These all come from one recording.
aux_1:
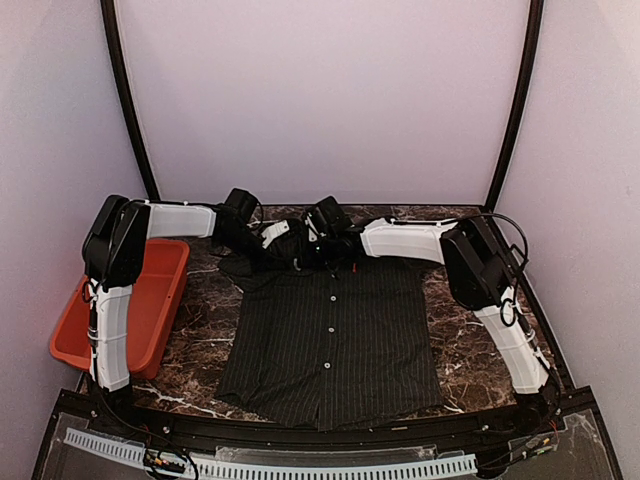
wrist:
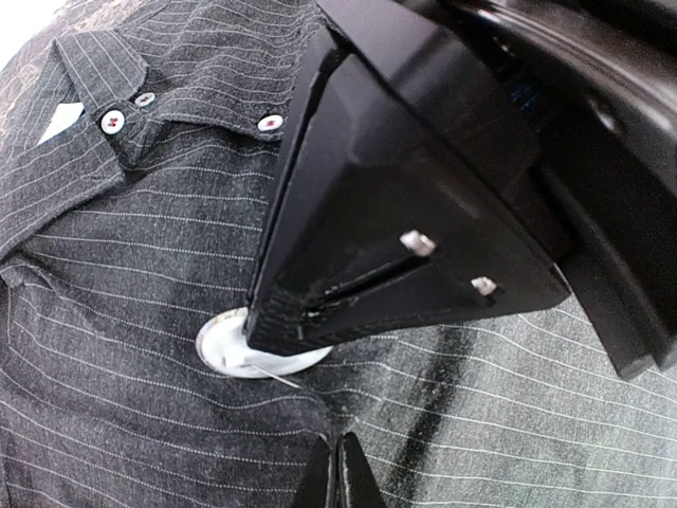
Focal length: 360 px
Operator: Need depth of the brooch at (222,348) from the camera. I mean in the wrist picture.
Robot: That's 0.102 meters.
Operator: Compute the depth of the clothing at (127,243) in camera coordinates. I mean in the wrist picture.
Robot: About 0.128 meters from the camera.
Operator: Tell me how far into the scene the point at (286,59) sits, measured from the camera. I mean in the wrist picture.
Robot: Close to 0.176 meters.
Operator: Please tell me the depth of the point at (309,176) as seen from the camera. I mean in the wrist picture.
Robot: 0.053 meters, roughly.
